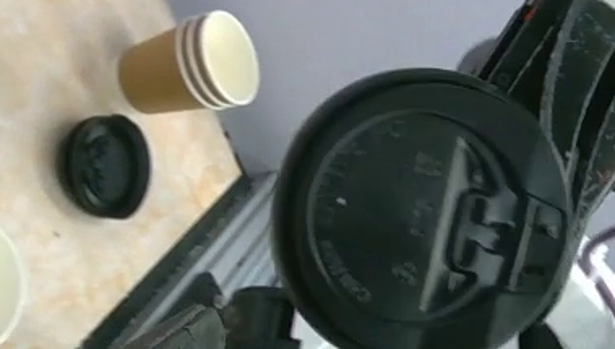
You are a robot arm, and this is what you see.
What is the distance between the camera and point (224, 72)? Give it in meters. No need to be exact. Roughly 0.67 m from the viewpoint.
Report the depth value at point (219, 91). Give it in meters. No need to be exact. 0.66 m or so.
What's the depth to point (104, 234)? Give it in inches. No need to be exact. About 26 in from the camera.
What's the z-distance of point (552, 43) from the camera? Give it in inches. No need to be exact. It's roughly 10 in from the lens.
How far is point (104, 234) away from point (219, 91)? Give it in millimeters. Roughly 166 mm.
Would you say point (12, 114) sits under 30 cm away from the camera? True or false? False.
